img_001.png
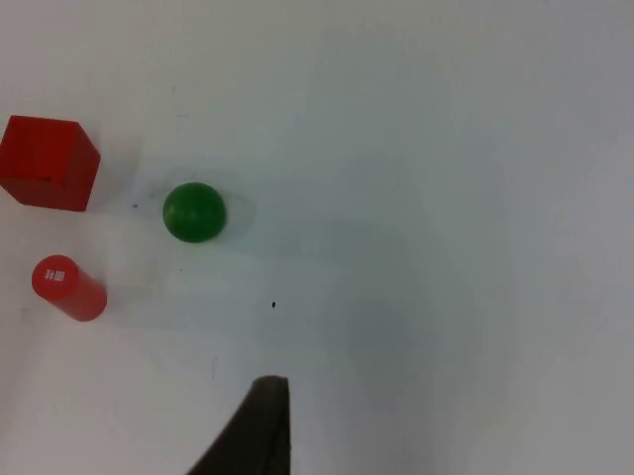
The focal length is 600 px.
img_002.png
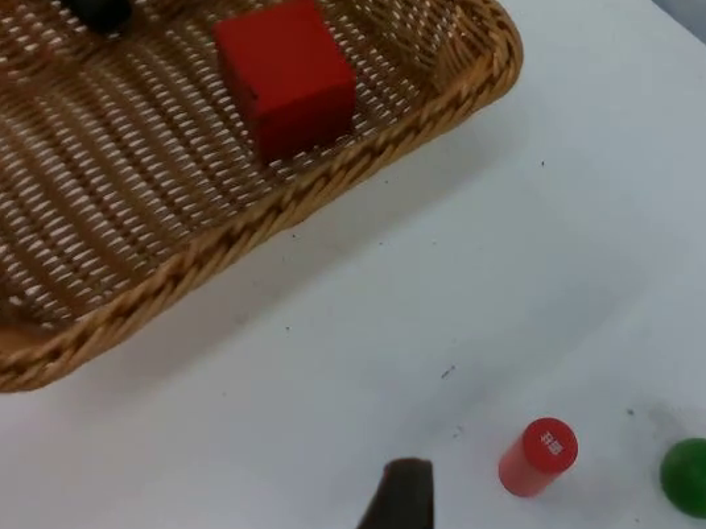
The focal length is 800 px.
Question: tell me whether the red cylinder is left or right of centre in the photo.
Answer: right

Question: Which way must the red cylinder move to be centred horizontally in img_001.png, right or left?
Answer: right

